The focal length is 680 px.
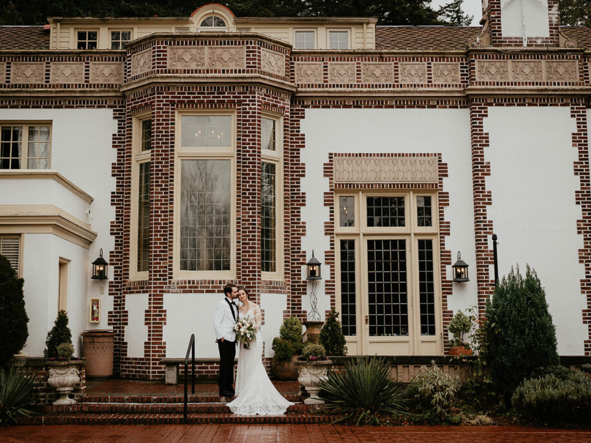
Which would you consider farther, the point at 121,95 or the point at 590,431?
the point at 121,95

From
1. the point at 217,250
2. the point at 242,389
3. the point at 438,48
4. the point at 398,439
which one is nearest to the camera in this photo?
the point at 398,439

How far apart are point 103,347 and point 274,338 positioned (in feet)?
11.7

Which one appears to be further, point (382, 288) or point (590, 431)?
point (382, 288)

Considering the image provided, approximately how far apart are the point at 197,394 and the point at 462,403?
447 centimetres

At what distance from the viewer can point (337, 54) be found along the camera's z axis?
1588 centimetres

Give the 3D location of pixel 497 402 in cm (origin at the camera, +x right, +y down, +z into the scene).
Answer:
(328, 295, 1101)

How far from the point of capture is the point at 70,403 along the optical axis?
35.9ft

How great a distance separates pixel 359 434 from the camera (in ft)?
30.8

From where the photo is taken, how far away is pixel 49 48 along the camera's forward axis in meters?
17.9

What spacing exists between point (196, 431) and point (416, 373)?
4.07 meters

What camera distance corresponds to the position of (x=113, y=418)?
33.8 ft

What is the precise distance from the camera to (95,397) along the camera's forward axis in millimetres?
11236

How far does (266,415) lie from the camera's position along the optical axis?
1042 centimetres

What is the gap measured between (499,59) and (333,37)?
442cm

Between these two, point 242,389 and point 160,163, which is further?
point 160,163

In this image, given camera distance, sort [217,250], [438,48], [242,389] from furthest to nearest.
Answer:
[438,48]
[217,250]
[242,389]

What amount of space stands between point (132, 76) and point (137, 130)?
122cm

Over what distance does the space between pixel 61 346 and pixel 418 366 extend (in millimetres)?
6041

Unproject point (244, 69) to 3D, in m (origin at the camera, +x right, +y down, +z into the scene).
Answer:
(-1.11, -3.35, 14.82)

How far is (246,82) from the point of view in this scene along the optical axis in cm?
1474

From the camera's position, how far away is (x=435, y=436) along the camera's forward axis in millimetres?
9237

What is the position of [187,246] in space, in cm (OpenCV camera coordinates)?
(-232, 54, 1444)
